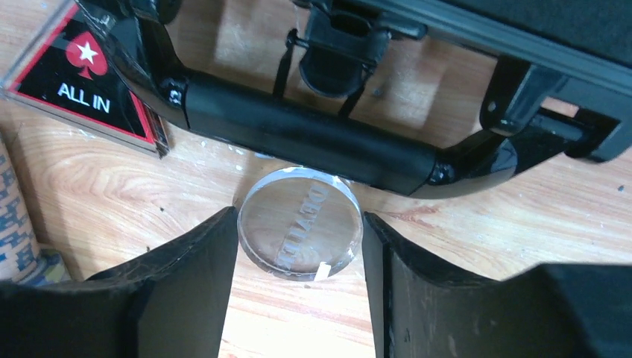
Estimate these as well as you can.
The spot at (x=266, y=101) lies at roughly 10.8 centimetres from the camera.
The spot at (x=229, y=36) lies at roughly 12.0 centimetres from the camera.
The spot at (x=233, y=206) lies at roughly 14.7 centimetres from the camera.
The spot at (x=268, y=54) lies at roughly 12.1 centimetres from the camera.
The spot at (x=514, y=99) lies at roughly 7.8 centimetres from the camera.
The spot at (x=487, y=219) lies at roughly 14.8 centimetres from the camera.
